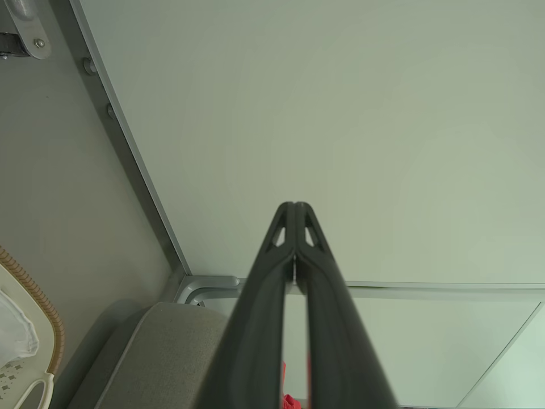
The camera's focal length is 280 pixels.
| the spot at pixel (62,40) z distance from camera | 54.2 cm |
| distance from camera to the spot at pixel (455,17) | 41.2 cm |
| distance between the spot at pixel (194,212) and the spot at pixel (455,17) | 69.4 cm |
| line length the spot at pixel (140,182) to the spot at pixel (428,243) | 80.1 cm |
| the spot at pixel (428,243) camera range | 70.1 cm |
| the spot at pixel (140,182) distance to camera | 78.9 cm |
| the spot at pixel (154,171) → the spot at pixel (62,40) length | 31.7 cm |
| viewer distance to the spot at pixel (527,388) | 101.2 cm |
